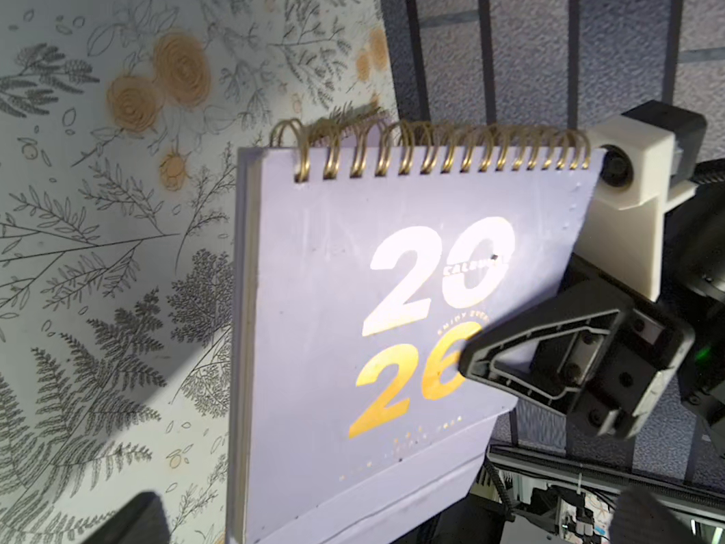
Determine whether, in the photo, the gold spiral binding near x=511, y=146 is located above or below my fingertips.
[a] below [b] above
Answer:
b
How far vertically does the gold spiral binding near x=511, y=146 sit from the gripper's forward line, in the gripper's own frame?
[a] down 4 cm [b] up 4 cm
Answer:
b
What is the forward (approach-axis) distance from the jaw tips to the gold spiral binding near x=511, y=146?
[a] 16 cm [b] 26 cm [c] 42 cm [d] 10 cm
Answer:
d
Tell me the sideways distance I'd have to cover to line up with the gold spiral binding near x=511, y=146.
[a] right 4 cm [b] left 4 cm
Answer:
a
